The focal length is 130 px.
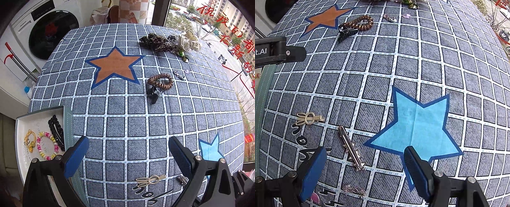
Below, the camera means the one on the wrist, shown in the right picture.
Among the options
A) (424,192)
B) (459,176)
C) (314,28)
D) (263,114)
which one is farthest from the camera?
(314,28)

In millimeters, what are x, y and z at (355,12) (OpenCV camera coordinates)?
(-55, -228, 251)

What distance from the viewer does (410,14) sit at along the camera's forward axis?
24.0cm

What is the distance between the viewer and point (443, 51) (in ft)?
0.658

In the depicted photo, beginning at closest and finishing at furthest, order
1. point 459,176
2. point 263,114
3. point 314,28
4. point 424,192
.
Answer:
point 424,192 → point 459,176 → point 263,114 → point 314,28

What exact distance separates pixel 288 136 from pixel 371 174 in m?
0.150

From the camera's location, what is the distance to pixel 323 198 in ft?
0.429

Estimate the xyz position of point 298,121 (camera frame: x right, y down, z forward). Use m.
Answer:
(-0.133, 0.027, 0.169)

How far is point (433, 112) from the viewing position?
0.166 meters

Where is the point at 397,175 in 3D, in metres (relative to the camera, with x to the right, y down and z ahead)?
(0.022, 0.089, 0.142)

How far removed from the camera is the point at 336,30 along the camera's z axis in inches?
9.06

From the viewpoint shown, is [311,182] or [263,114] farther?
[263,114]

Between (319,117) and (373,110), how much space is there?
3.01 inches

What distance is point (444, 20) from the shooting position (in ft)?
0.768

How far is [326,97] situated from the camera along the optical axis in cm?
18.1

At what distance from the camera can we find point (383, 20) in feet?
0.760

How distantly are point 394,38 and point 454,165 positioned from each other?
226mm

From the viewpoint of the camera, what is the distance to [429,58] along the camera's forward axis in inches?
7.66

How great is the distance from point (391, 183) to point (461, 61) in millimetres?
230

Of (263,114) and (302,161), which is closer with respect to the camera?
(302,161)

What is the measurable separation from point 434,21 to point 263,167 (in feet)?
1.586

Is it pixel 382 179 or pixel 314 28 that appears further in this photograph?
pixel 314 28

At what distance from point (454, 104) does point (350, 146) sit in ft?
0.523
